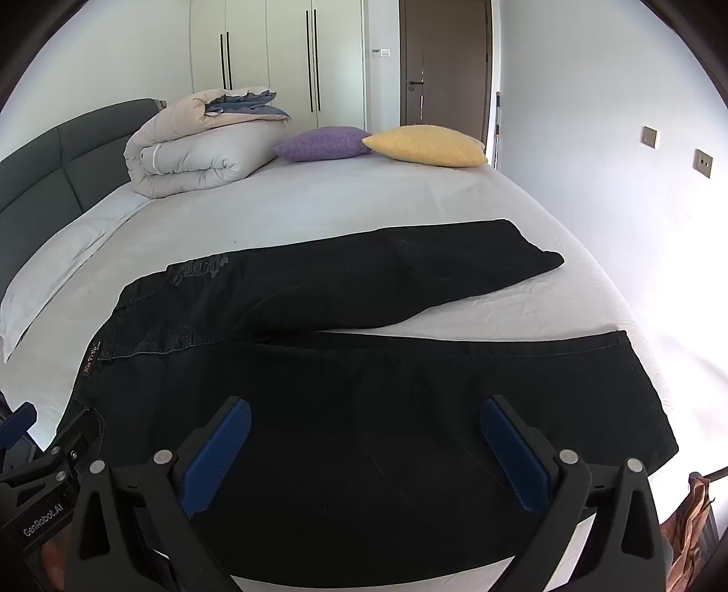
How far from the camera would you say pixel [544, 390] is? Use cm. Digits only.
23.2
Distance from camera: which is greater, pixel [558, 324] or pixel [303, 112]?
pixel [303, 112]
the depth at pixel [190, 487]? Use cm. Digits only.
5.9
Which is nearer in depth, pixel [457, 517] or pixel [406, 449]?
pixel [457, 517]
Estimate depth: pixel [193, 352]. Use cm. Digits only.
29.1
How far from pixel [193, 352] is pixel [457, 517]? Use cm. Digits only.
32.1
